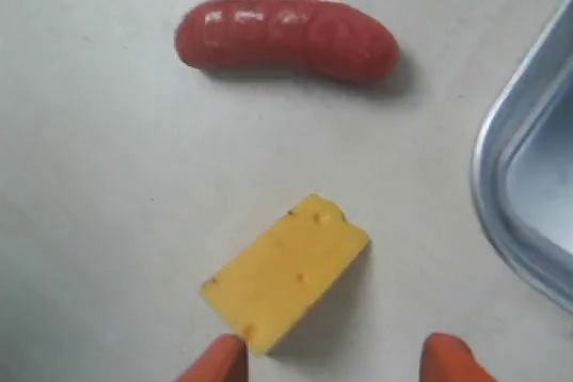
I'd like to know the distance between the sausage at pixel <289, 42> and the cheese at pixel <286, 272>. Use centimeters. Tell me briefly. My estimate is 9.1 cm.
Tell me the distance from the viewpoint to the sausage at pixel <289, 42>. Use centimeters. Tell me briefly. 20.8 cm, roughly.
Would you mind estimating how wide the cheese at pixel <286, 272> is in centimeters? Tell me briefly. Looks like 3.5 cm.
